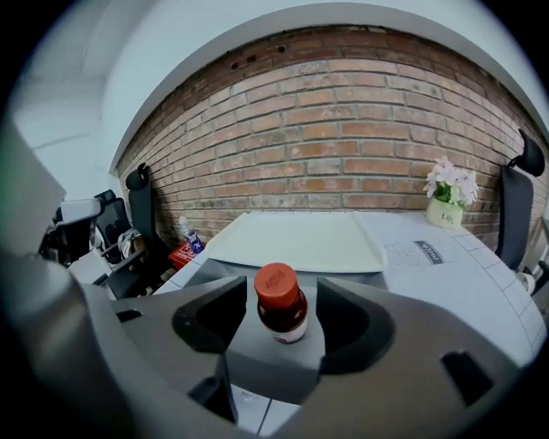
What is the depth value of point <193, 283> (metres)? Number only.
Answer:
0.155
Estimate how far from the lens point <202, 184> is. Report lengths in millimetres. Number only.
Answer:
603
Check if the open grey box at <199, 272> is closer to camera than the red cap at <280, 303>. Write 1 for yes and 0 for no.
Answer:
0
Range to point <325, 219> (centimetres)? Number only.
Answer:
23.9
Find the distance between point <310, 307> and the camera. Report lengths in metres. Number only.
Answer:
0.155
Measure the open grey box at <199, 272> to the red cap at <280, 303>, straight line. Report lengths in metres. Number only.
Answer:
0.151
